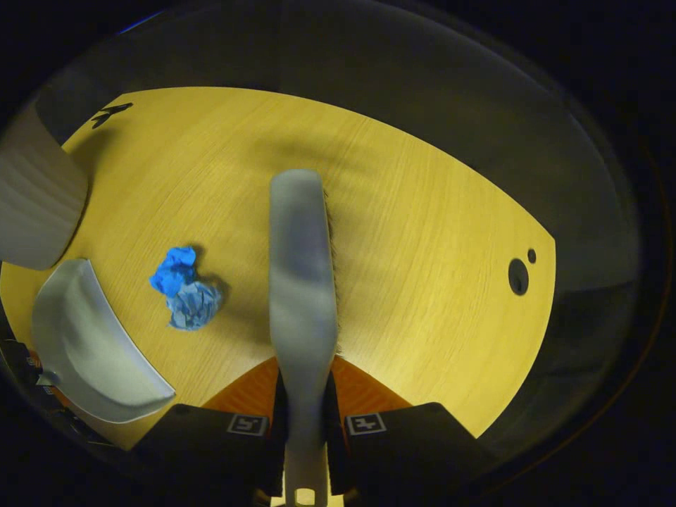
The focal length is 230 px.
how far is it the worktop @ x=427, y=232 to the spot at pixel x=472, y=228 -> 7.8 centimetres
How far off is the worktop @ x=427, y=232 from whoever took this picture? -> 23.3 centimetres
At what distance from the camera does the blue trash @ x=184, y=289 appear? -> 15.0 centimetres
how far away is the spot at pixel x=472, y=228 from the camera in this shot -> 25.0 centimetres
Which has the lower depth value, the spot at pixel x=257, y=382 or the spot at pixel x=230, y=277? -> The spot at pixel x=257, y=382
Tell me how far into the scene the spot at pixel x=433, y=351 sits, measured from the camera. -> 20.0 centimetres
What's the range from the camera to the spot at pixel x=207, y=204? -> 19.7 centimetres
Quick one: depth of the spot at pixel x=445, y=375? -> 19.7 centimetres
